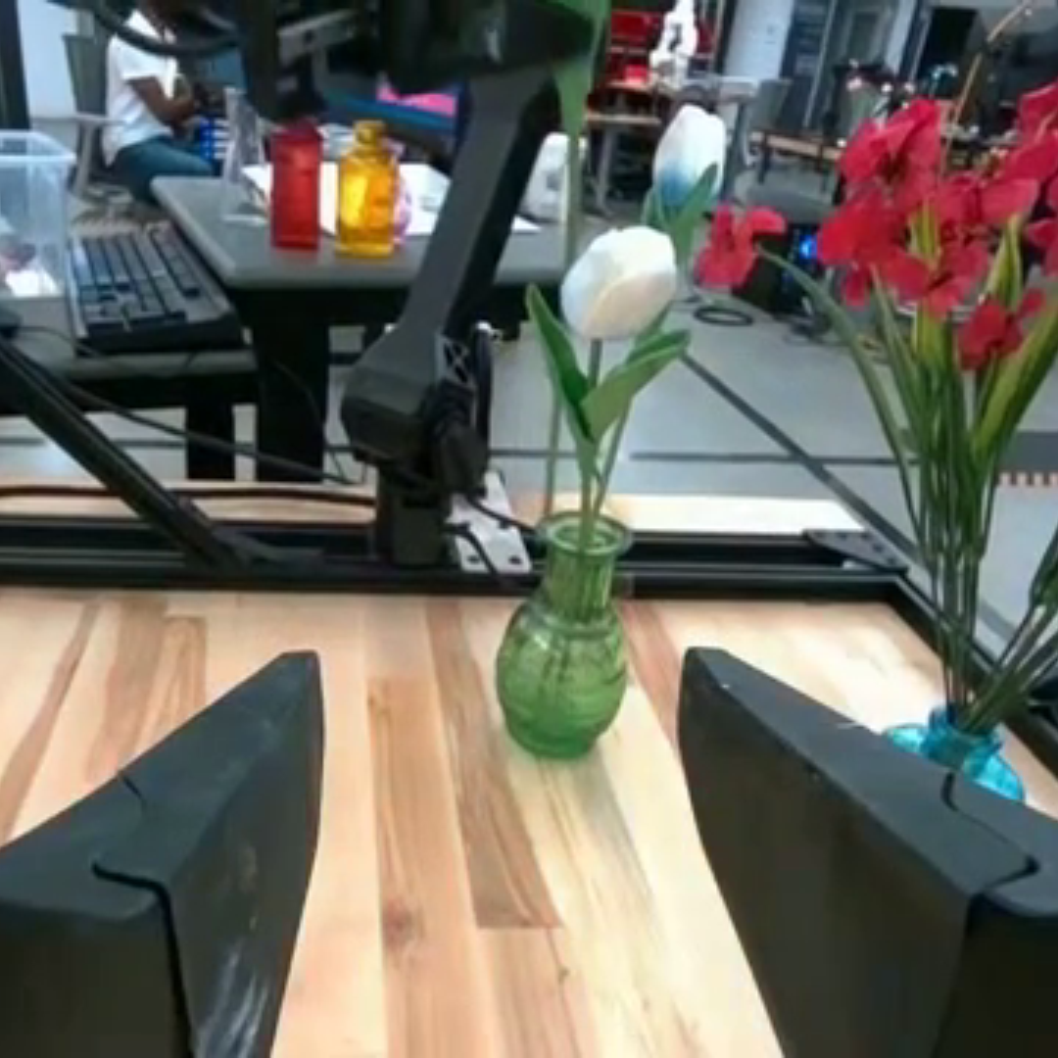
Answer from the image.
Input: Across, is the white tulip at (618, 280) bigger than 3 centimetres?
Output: yes
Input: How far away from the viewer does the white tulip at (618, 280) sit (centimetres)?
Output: around 33.7 centimetres
